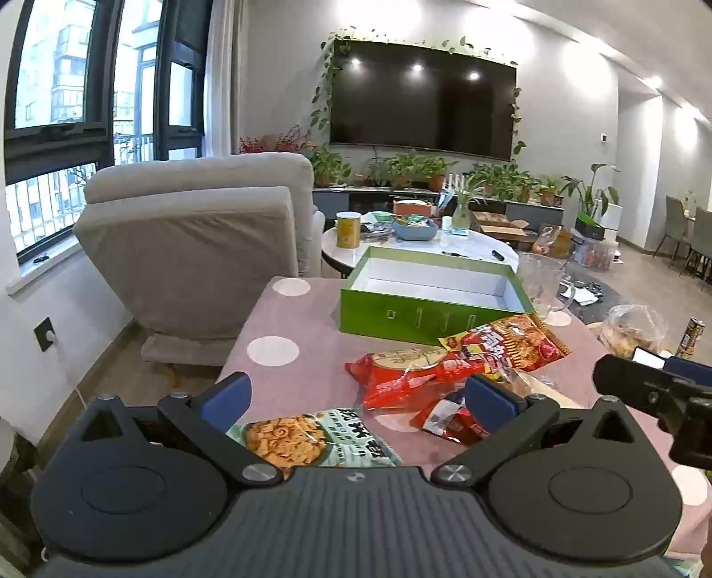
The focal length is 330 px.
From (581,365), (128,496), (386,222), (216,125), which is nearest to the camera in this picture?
(128,496)

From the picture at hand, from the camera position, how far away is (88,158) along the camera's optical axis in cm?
95.5

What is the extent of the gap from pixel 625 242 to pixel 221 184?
492.2 centimetres

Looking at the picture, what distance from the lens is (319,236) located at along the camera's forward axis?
1112 mm

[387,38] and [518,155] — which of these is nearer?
[387,38]

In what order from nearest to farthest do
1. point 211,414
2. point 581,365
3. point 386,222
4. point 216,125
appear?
point 211,414 → point 581,365 → point 386,222 → point 216,125

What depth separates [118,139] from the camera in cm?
121.5

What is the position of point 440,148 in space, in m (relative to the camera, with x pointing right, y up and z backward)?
(0.712, 1.274, -2.590)

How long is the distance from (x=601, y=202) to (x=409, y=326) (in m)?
3.168

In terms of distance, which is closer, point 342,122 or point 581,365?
point 581,365

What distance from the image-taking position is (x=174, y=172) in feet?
2.101

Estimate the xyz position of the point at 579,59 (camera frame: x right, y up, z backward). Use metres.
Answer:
(2.300, 2.460, -2.178)

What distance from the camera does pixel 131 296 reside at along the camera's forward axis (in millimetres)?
796

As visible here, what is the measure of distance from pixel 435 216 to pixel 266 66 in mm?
2032

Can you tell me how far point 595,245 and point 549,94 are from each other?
151.6cm

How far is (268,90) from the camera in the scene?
7.580 feet

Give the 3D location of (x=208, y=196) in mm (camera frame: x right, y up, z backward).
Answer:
(-311, 212, -626)

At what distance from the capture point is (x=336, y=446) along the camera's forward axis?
24.9 centimetres

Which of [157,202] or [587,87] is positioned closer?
[157,202]

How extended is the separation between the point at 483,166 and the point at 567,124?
3.720 ft

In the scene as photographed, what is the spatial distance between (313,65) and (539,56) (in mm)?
2143

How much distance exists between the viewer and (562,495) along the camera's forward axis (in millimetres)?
46

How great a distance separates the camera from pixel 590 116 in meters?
2.456
